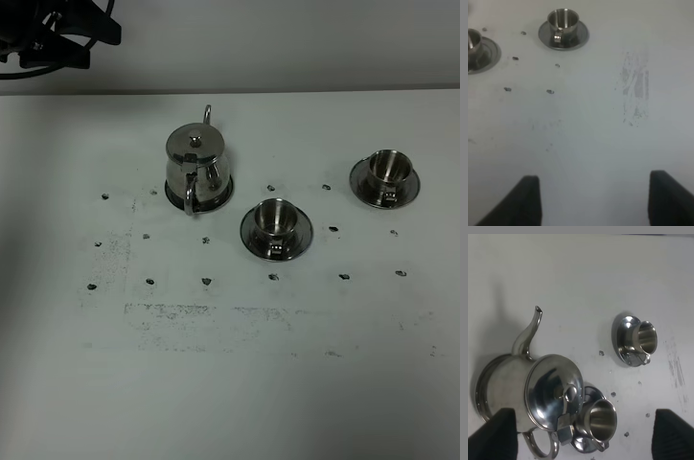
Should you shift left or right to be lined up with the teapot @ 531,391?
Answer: Left.
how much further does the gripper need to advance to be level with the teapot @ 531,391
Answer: 12.1 cm.
